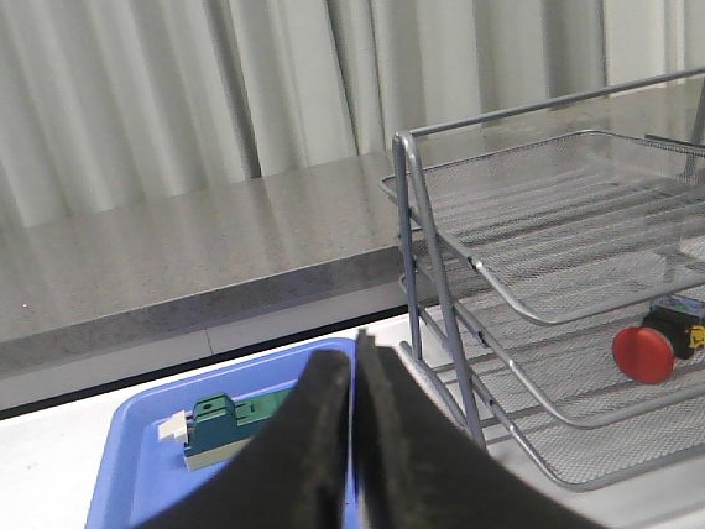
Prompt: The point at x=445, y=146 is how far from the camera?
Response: It's 1.23 m away.

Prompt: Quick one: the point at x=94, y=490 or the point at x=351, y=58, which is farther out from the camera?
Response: The point at x=351, y=58, by depth.

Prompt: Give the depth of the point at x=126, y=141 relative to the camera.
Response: Its depth is about 1.24 m.

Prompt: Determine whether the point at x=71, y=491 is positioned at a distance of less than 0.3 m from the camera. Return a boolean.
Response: False

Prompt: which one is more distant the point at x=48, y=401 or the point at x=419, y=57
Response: The point at x=419, y=57 lies farther out.

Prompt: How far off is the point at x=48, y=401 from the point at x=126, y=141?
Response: ~0.66 m

